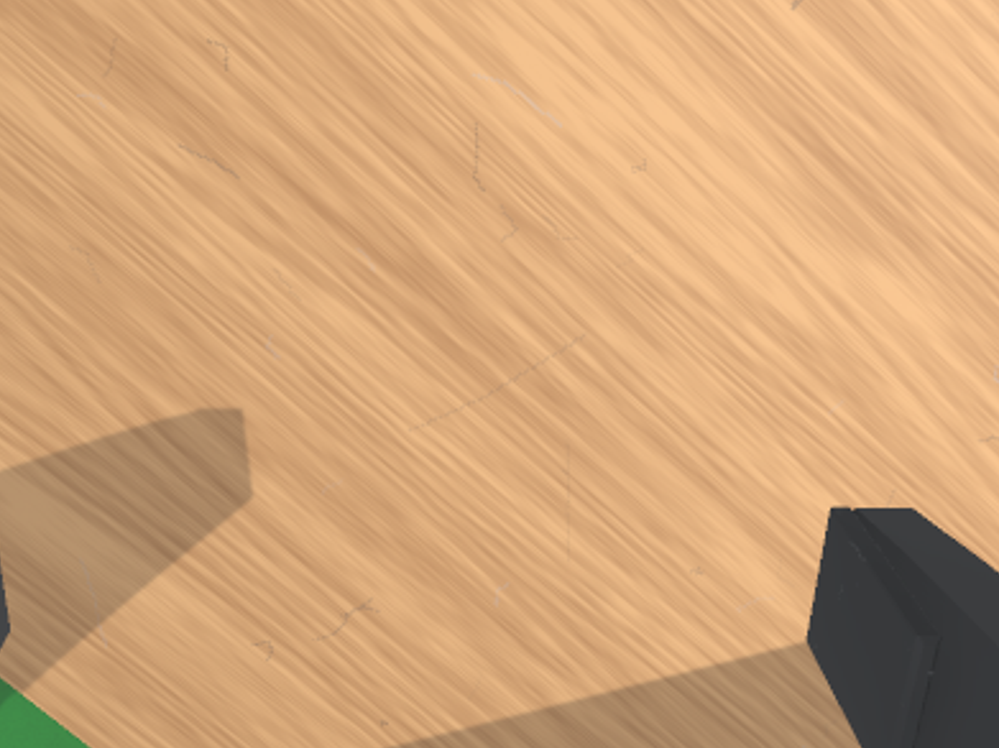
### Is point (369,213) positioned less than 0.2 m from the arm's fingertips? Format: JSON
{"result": true}

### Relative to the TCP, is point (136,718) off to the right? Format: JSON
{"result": false}

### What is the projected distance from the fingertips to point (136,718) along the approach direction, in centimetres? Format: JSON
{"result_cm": 11.5}

